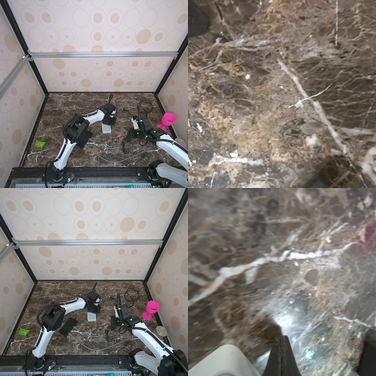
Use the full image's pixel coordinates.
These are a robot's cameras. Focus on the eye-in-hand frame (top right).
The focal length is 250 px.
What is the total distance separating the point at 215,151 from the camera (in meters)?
0.197

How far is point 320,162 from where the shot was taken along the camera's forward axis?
18.0 centimetres

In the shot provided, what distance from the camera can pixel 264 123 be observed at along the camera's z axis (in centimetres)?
19.2

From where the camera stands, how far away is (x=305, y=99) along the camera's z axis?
0.616 ft

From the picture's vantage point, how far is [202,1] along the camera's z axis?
217mm

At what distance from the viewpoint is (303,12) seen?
197mm

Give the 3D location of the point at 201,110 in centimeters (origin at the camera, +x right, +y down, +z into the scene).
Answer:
(-6.7, 1.3, 20.4)

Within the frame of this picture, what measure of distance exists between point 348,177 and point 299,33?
10.4cm

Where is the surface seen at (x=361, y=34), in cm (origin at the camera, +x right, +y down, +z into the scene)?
(5.5, -3.8, 18.5)

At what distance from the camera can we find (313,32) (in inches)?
7.60

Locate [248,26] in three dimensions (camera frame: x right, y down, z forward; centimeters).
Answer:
(-2.7, -5.0, 20.5)

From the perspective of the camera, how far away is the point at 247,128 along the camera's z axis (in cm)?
19.4

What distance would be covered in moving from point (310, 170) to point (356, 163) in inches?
1.26

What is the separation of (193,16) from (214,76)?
4.6 centimetres

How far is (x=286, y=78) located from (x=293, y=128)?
0.036 m

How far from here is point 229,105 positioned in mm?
200

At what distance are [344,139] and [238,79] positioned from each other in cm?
9.1

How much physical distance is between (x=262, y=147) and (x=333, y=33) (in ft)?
0.310
